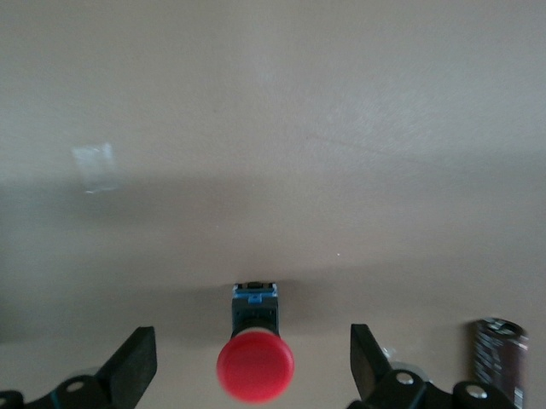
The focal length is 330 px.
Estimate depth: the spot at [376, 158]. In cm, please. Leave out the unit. 22.7
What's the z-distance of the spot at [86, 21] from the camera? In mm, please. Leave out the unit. 201
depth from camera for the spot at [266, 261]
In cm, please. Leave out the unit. 23.2
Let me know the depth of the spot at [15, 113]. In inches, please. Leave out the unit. 8.1
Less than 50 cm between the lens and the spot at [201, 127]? Yes.
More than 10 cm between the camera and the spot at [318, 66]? Yes.
